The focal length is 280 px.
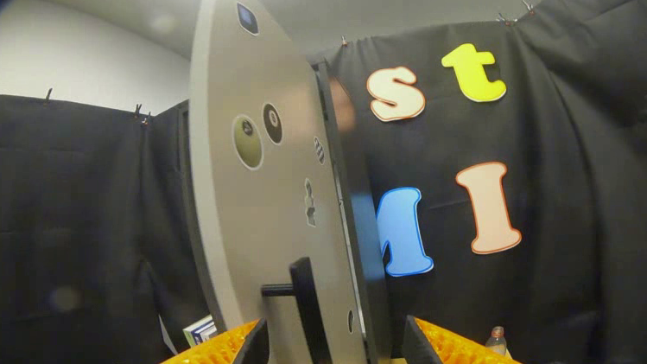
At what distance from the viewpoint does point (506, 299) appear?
666 millimetres

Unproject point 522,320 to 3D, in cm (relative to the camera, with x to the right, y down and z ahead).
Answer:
(62.7, 48.5, 62.7)

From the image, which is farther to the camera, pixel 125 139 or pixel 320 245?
pixel 125 139

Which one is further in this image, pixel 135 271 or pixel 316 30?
pixel 316 30

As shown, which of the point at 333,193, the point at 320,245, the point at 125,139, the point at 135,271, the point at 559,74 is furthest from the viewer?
the point at 125,139

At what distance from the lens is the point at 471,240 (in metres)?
0.74

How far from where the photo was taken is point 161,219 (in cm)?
111.9

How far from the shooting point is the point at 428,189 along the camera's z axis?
0.81m

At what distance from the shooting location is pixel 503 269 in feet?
2.26

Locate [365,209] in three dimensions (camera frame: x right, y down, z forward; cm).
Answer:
(9.3, 6.9, 61.8)

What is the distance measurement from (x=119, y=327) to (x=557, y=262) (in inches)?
64.06

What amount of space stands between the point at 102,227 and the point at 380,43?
56.02 inches

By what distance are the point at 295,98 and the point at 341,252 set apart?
0.28m

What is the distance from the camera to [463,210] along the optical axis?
76.4 cm

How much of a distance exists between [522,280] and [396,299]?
0.41 meters

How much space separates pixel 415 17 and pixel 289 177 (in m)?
2.27

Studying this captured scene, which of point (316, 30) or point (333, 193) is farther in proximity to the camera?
point (316, 30)

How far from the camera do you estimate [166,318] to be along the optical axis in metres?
0.99

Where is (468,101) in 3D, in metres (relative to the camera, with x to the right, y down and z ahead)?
(0.457, -0.310, 0.796)

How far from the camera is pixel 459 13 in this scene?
5.230 ft

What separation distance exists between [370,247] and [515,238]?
49.0 cm

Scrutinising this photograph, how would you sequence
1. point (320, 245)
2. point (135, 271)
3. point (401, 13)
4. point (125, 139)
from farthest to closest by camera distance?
point (401, 13) → point (125, 139) → point (135, 271) → point (320, 245)

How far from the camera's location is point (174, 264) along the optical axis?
3.465 feet
